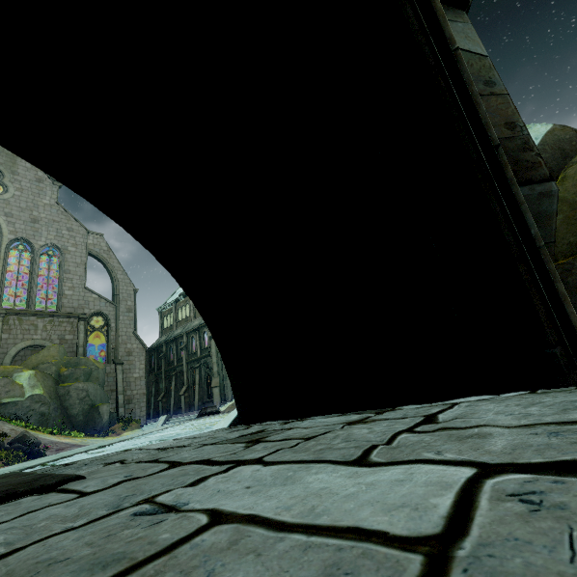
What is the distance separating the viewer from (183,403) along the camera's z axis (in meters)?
34.1

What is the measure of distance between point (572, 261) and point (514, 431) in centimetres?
614

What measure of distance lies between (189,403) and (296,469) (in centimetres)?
3693

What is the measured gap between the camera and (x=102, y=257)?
109ft

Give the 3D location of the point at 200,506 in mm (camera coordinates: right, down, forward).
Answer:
(-292, 723, 1026)

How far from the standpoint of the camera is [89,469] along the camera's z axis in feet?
8.14

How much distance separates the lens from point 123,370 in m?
31.1

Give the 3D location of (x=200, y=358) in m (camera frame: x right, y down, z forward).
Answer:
(-9.70, 7.76, 34.19)

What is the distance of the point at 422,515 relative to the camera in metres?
0.64

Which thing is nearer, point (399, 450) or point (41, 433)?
point (399, 450)

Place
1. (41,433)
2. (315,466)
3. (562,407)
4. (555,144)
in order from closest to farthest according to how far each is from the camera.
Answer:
(315,466) < (562,407) < (555,144) < (41,433)

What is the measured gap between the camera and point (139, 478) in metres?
1.69

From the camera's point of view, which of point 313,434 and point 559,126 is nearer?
point 313,434

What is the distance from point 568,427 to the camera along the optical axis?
1109 mm

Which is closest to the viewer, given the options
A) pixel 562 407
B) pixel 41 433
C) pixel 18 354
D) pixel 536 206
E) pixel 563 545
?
pixel 563 545

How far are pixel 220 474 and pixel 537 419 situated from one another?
144 centimetres

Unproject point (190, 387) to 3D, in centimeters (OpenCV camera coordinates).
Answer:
(-1097, 1116, 3486)

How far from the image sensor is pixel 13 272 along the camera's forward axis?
3734 cm

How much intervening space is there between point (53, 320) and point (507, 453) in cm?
3484

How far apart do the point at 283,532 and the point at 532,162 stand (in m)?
4.20

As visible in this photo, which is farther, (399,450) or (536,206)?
(536,206)

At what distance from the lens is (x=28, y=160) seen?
356 centimetres

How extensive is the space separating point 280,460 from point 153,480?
651 millimetres
